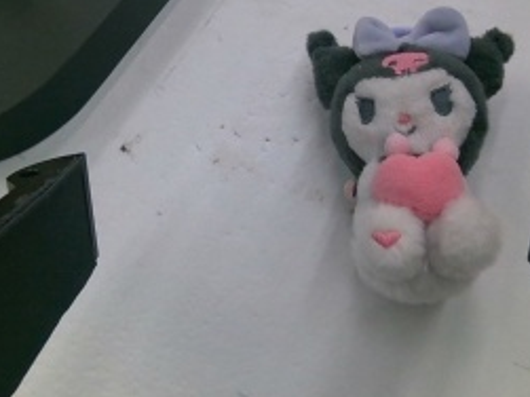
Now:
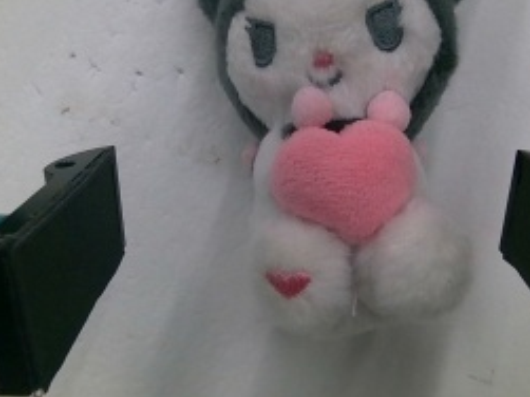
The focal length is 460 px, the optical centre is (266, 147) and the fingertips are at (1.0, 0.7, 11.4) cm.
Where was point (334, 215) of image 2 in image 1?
[414, 198]
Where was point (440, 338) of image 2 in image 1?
[485, 333]
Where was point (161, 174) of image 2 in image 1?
[281, 205]
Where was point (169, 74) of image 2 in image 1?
[288, 142]
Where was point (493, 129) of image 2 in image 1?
[521, 189]
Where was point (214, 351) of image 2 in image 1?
[316, 329]
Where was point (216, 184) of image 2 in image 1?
[320, 214]
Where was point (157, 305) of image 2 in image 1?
[276, 293]
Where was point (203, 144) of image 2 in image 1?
[311, 187]
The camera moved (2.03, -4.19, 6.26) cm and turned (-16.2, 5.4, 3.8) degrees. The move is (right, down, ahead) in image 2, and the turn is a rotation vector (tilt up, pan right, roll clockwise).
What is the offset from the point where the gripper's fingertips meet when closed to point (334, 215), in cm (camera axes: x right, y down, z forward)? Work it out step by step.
Match in image 1: (414, 198)
Lens distortion: small
With the camera's turn undone = (414, 198) rotated by (16.2, -5.4, -3.8) degrees = (367, 59)
Shift in y = 59 - 215 = -156 px
Pixels from centre = 59 - 147 = -88 px
Depth = (focal length * move down - pixels from centre * move ahead) / shift = (460 * (-4.19) - (-88) * 6.26) / (-156) = (-1927.4 - (-550.88)) / (-156) = -1376.52 / (-156) = 8.8 cm
Right of the camera = (x - centre x) * depth / focal length = (334 - 266) * 8.8 / 460 = 1.3 cm
Down from the camera = (y - centre y) * depth / focal length = (215 - 147) * 8.8 / 460 = 1.3 cm
Offset = (right, down, depth) - fingertips = (1.3, 1.3, 8.8) - (1.0, 0.7, 11.4) = (0.3, 0.6, -2.6) cm
Is that point where the fingertips would close? maybe
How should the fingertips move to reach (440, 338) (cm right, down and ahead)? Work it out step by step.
Match in image 1: (485, 333)
Lens distortion: small
With the camera's turn undone = (485, 333) rotated by (16.2, -5.4, -3.8) degrees = (428, 178)
Shift in y = 178 - 338 = -160 px
Pixels from centre = 178 - 147 = 31 px
Depth = (focal length * move down - pixels from centre * move ahead) / shift = (460 * (-4.19) - 31 * 6.26) / (-160) = (-1927.4 - 194.06) / (-160) = -2121.46 / (-160) = 13.3 cm
Right of the camera = (x - centre x) * depth / focal length = (440 - 266) * 13.3 / 460 = 5.0 cm
Down from the camera = (y - centre y) * depth / focal length = (338 - 147) * 13.3 / 460 = 5.5 cm
Offset = (right, down, depth) - fingertips = (5.0, 5.5, 13.3) - (1.0, 0.7, 11.4) = (4.0, 4.8, 1.9) cm
Is that point where the fingertips would close? no
